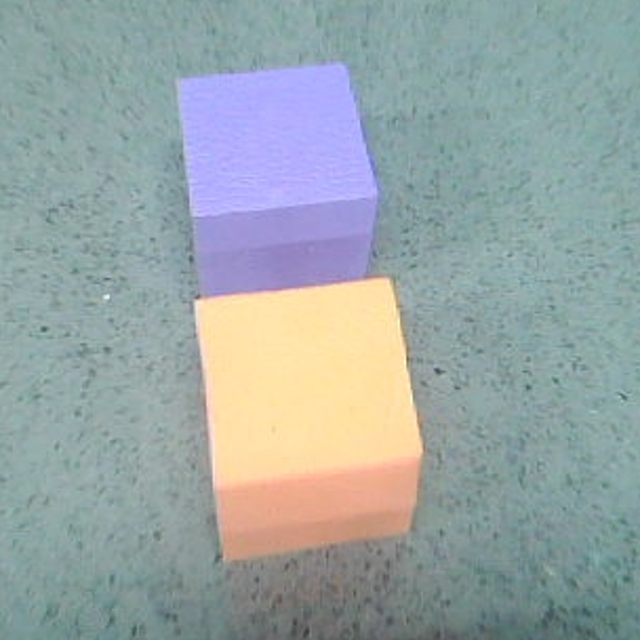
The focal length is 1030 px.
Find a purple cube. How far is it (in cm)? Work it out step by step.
Location: (276, 150)
Edges: (190, 188), (370, 169)
Span in the image = √((370 − 190)² + (188 − 169)²) = 181 px
Real span ≈ 5.9 cm
Distance = focal length × real span / span in the image = 1030 × 5.9 / 181 = 33.6 cm
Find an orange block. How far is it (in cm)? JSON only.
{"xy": [312, 424], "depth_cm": 28.2}
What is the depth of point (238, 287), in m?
0.36
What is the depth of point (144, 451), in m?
0.34
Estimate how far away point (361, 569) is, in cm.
31.9
